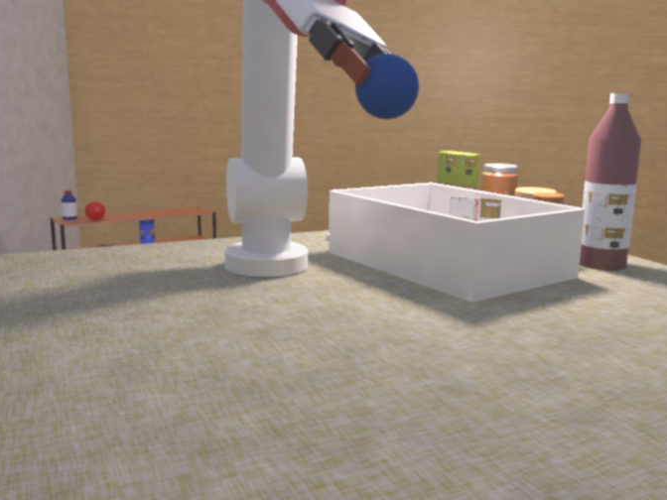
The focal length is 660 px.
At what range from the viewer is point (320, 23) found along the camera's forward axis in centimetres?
56.7

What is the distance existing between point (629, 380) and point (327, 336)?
1.160 feet

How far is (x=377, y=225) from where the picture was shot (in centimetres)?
113.9

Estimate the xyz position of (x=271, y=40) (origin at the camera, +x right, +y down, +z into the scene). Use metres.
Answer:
(-0.092, -0.314, 0.994)

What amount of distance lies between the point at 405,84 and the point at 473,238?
17.24 inches

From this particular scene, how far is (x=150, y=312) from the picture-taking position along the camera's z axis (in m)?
0.909

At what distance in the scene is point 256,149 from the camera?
41.67 inches

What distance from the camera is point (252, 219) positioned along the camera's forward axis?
3.603ft

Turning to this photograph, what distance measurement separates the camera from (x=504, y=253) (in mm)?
992

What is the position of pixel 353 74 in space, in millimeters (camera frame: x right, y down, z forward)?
(17, -149, 561)

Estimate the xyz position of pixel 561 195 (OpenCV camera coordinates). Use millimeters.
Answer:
(416, -99, 1185)

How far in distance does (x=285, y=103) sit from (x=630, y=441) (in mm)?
703

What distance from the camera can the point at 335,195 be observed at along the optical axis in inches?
48.56

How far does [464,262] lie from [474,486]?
1.657ft

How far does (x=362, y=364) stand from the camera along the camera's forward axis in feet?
2.426

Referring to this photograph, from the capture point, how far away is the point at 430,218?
1.026 meters
